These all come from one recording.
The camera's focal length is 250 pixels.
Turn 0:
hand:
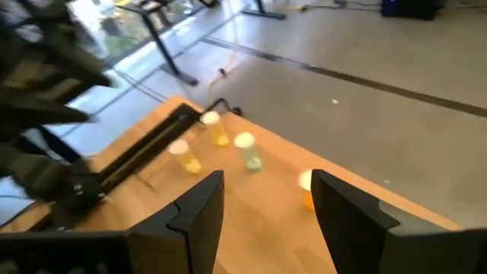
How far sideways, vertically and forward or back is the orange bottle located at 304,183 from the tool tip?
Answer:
right 5 centimetres, then down 9 centimetres, then forward 14 centimetres
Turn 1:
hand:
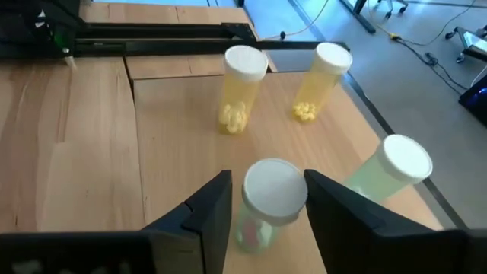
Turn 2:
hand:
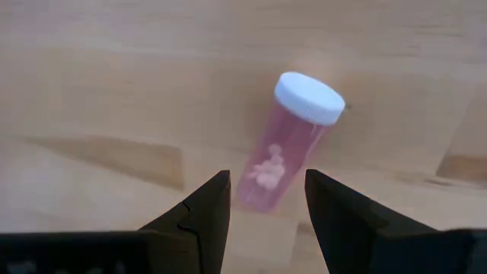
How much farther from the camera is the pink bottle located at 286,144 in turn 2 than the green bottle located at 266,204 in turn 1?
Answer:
2 centimetres
